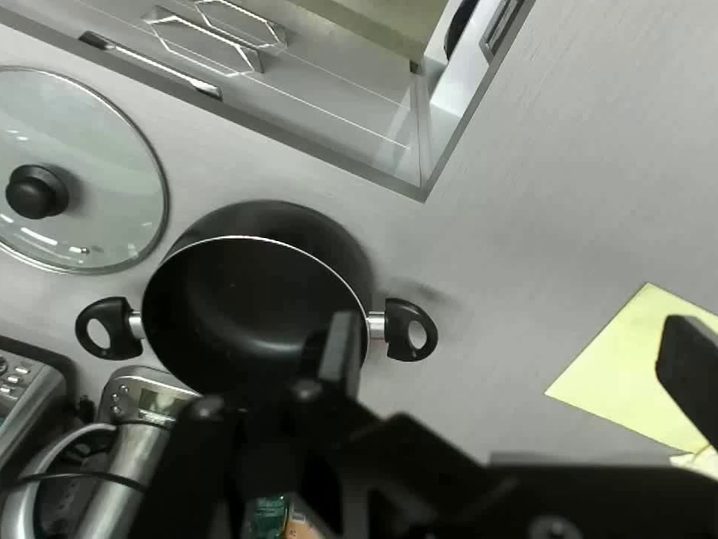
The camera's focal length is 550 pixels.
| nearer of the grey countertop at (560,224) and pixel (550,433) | The grey countertop at (560,224) |
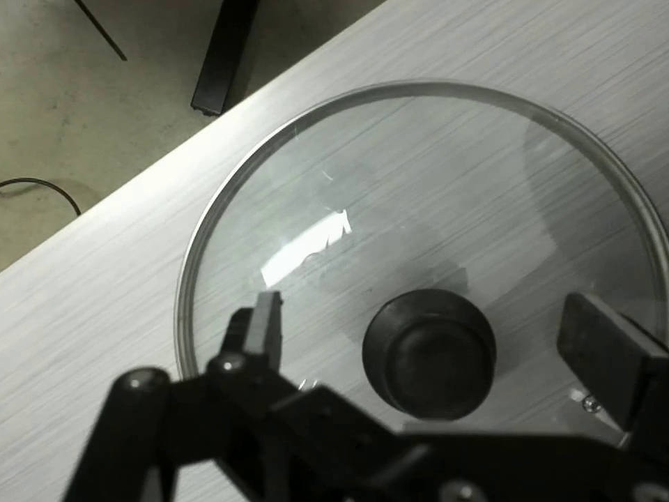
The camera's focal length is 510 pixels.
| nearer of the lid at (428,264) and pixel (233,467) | Pixel (233,467) |
